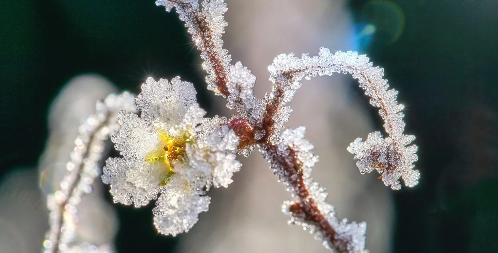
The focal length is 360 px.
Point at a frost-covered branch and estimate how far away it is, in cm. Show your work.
Location: (380, 98)
Endpoints: (277, 56), (419, 174)
Span in pixels = sqrt((419 - 277)^2 + (174 - 56)^2) = 185 px
Real span: about 1.8 cm
Distance from the camera = focal length * real span / span in pixels = 360 * 1.8 / 185 = 3.5 cm
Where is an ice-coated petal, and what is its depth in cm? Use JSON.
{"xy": [165, 100], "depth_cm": 3.6}
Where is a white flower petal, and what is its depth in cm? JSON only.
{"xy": [179, 209], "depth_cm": 3.2}
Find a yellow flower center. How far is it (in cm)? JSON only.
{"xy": [168, 154], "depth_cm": 3.8}
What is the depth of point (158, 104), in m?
0.037
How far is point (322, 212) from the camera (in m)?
0.029
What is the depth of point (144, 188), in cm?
3.6
